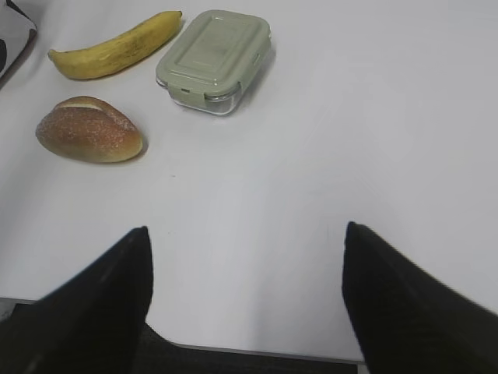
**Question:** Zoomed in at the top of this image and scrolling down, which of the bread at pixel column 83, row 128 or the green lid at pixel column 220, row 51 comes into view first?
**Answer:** the green lid

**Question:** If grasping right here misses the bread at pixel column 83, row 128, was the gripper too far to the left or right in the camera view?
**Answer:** right

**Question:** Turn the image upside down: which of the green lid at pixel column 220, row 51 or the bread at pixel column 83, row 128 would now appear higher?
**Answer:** the bread

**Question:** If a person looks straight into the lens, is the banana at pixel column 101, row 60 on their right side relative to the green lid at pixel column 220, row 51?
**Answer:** yes

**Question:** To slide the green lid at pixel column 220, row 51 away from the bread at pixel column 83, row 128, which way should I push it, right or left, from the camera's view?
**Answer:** right

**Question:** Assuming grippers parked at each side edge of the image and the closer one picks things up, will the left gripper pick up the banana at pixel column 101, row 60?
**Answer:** yes

